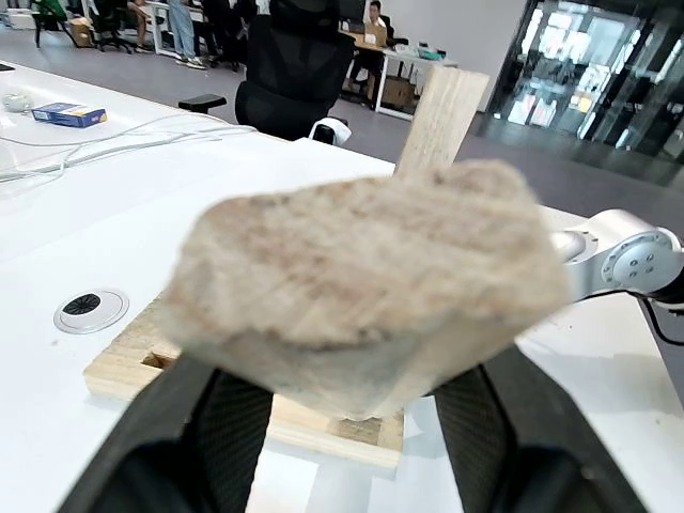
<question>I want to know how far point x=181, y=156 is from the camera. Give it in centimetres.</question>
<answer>60.9 cm</answer>
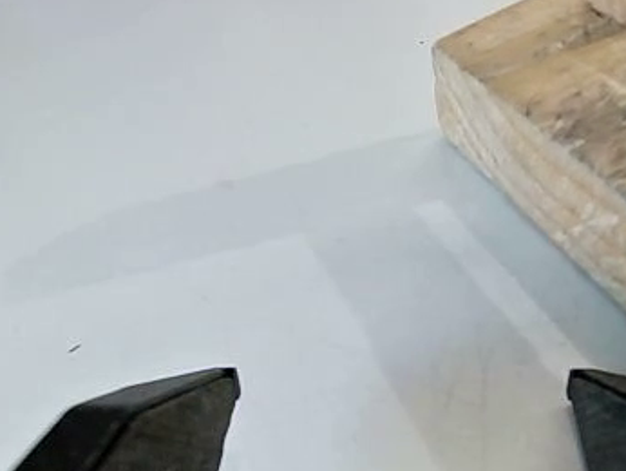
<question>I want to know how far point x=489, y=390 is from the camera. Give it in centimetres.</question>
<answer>10.0 cm</answer>
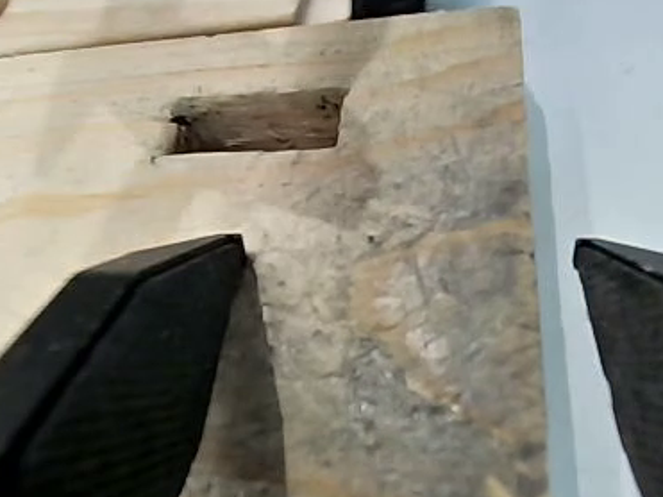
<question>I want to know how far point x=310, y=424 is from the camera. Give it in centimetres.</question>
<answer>8.5 cm</answer>
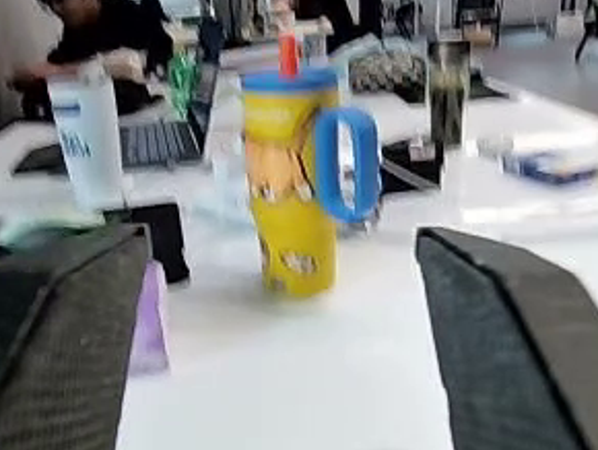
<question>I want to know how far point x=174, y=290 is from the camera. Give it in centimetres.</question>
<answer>59.4 cm</answer>
